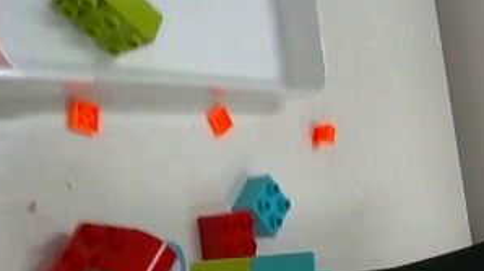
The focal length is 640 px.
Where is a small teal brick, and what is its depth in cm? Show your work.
Location: (263, 203)
Opposite edges: (243, 183), (281, 223)
Size in the image = √((281 - 243)² + (223 - 183)²) = 55 px
Actual size ≈ 3.8 cm
Depth = focal length × actual size / size in the image = 640 × 3.8 / 55 = 44.2 cm
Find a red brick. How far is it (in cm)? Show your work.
Location: (226, 234)
Opposite edges: (198, 239), (254, 232)
Size in the image = √((254 - 198)² + (239 - 232)²) = 56 px
Actual size ≈ 3.7 cm
Depth = focal length × actual size / size in the image = 640 × 3.7 / 56 = 42.3 cm
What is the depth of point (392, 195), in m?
0.623
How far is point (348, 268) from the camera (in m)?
0.549
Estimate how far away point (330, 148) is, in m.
0.540
